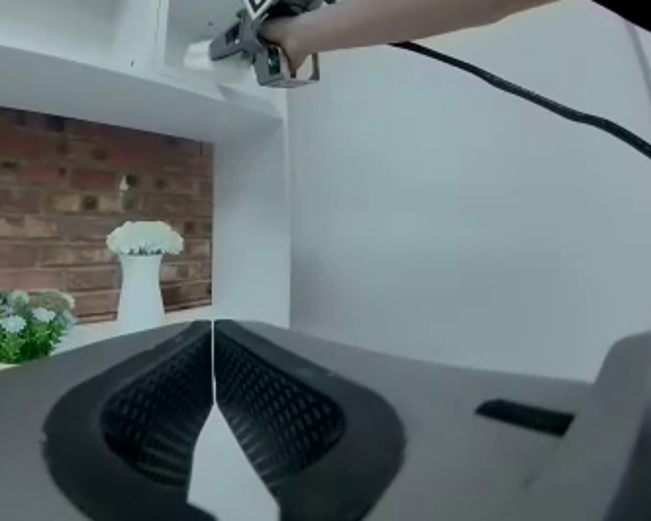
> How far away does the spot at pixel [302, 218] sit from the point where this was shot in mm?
943
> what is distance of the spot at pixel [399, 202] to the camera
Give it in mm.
785
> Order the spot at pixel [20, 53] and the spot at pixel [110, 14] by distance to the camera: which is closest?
spot at pixel [20, 53]
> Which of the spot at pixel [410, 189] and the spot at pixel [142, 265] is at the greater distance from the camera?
spot at pixel [410, 189]
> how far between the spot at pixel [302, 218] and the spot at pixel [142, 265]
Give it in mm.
575
